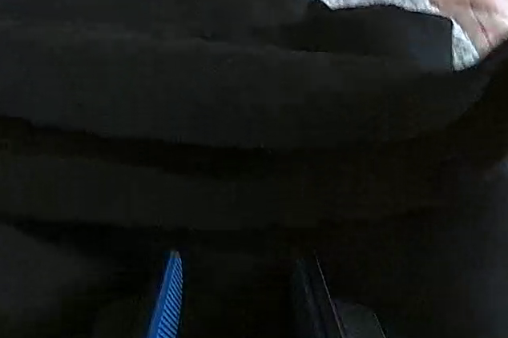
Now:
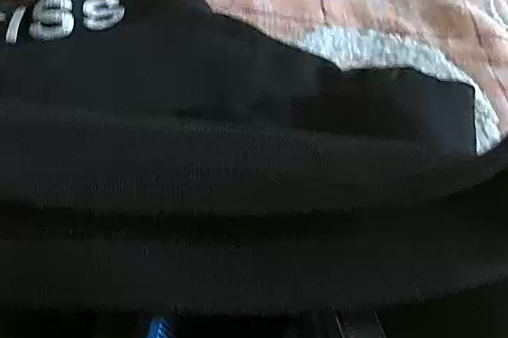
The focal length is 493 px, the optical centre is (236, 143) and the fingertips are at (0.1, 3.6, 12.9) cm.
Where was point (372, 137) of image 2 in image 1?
[354, 55]
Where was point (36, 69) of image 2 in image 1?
[52, 6]
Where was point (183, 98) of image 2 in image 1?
[184, 29]
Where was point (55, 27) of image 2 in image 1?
out of view
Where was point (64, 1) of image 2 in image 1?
out of view
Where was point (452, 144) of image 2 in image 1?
[429, 63]
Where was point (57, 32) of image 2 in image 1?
out of view
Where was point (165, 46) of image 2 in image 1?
out of view
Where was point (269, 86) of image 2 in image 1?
[262, 20]
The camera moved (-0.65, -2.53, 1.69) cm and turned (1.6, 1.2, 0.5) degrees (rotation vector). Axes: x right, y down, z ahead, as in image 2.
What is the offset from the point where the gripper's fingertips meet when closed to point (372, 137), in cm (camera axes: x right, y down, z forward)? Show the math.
Same point in image 1: (354, 55)
Lens distortion: small
With the camera's turn undone = (354, 55) rotated by (-1.6, -1.2, -0.5) degrees = (342, 69)
Disparity in y = 69 - 137 = -68 px
Pixels from centre = 69 - 143 = -74 px
Depth = (focal length · move down - pixels from centre · move ahead) / disparity = (493 · (-2.53) - (-74) · 1.69) / (-68) = (-1247.29 - (-125.06)) / (-68) = -1122.23 / (-68) = 16.5 cm
Right of the camera = (x - centre x) · depth / focal length = (372 - 236) · 16.5 / 493 = 4.6 cm
Down from the camera = (y - centre y) · depth / focal length = (137 - 143) · 16.5 / 493 = -0.2 cm
Offset = (right, down, depth) - fingertips = (4.6, -0.2, 16.5) - (0.1, 3.6, 12.9) = (4.5, -3.8, 3.6) cm
If I closed now, would that point be between the fingertips? no
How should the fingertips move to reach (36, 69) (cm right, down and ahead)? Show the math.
Same point in image 1: (52, 6)
Lens distortion: too large to triangulate
Estimated depth ≈ 18.4 cm
Right of the camera ≈ -8.0 cm
Down from the camera ≈ -3.0 cm
Offset = (right, down, depth) - fingertips = (-8.0, -3.0, 18.4) - (0.1, 3.6, 12.9) = (-8.1, -6.6, 5.5) cm
If I closed now, would that point be between the fingertips? no
